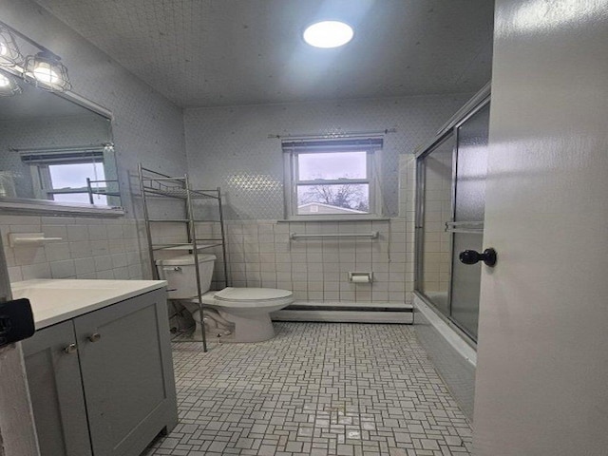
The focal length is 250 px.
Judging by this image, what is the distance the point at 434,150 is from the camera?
2021mm

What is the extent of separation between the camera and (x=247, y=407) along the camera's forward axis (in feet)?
4.29

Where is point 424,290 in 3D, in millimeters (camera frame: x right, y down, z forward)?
(1044, 540, 2182)

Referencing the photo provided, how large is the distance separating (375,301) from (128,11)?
2601mm

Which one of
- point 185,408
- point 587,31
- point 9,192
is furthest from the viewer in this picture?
point 185,408

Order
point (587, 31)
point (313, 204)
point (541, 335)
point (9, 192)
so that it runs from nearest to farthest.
point (587, 31) < point (541, 335) < point (9, 192) < point (313, 204)

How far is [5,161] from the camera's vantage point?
1074 millimetres

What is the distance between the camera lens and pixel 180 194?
2.22m

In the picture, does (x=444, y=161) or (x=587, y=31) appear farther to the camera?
(x=444, y=161)

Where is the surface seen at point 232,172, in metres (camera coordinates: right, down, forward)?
(-0.69, -0.53, 2.40)

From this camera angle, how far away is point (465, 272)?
1.72 metres

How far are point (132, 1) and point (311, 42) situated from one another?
0.92m

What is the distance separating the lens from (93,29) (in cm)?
139

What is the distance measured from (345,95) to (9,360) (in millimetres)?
2379

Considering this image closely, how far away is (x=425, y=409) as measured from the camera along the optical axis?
4.11 feet

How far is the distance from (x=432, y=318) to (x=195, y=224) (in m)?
2.15

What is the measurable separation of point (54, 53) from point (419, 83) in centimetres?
231

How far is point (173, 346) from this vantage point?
6.44 feet

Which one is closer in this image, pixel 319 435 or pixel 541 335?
pixel 541 335

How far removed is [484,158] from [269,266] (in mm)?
1856

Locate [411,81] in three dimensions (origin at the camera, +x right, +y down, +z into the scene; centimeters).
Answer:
(84, -115, 196)

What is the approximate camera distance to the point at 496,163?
634mm

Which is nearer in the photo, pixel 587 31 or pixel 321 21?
pixel 587 31
